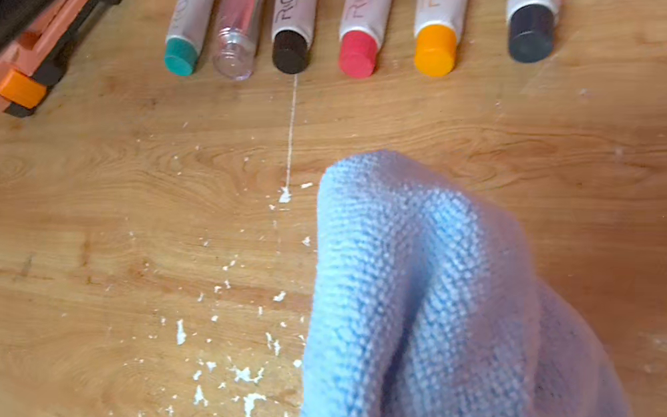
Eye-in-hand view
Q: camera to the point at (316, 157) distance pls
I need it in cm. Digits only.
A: 36.5
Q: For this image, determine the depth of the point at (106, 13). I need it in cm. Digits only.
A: 59.3
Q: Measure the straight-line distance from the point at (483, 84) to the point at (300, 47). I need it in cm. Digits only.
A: 15.5
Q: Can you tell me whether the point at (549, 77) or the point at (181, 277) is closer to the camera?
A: point at (549, 77)
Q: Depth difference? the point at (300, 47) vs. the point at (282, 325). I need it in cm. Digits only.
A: 5.4
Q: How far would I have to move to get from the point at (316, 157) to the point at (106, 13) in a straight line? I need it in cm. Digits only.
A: 39.0
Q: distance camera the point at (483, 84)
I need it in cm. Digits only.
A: 31.4
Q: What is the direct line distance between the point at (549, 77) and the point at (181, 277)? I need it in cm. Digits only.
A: 32.4
